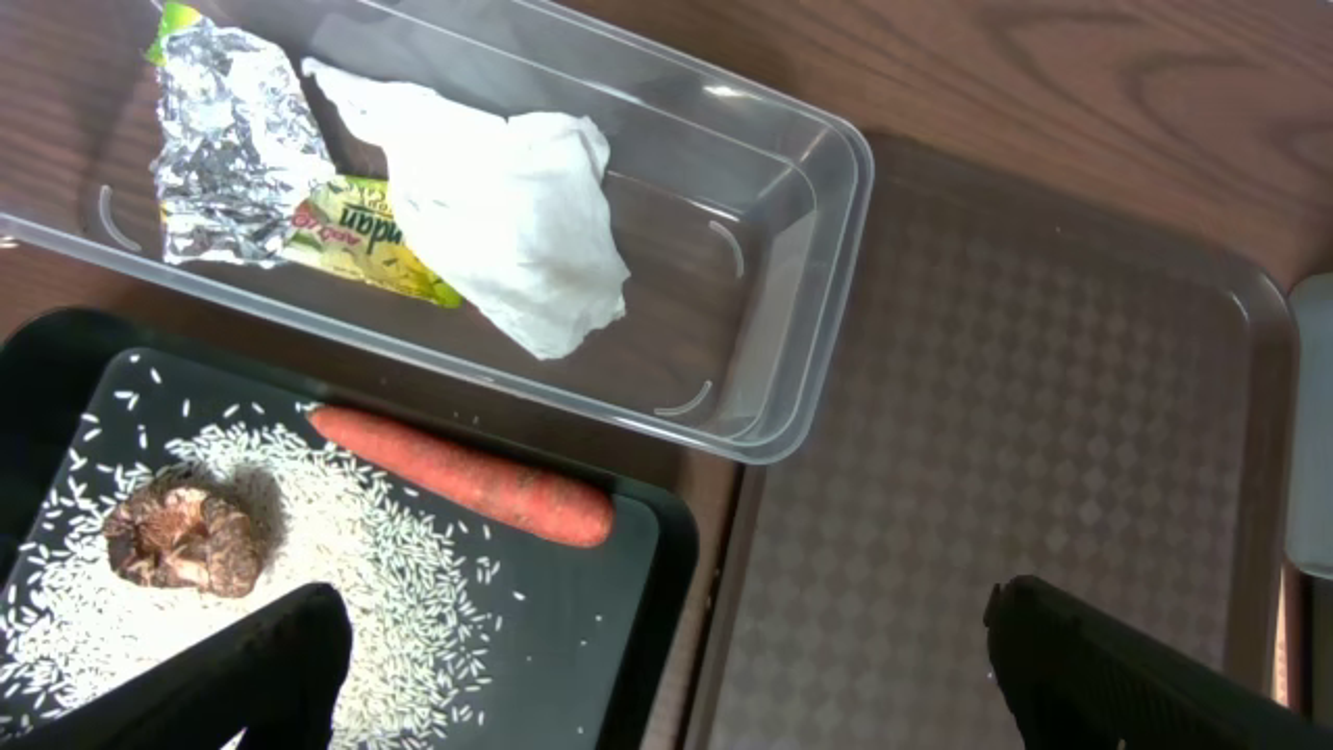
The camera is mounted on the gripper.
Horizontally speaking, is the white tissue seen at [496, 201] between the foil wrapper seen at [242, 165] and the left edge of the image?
no
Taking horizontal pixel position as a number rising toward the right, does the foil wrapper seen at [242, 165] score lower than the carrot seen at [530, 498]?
yes
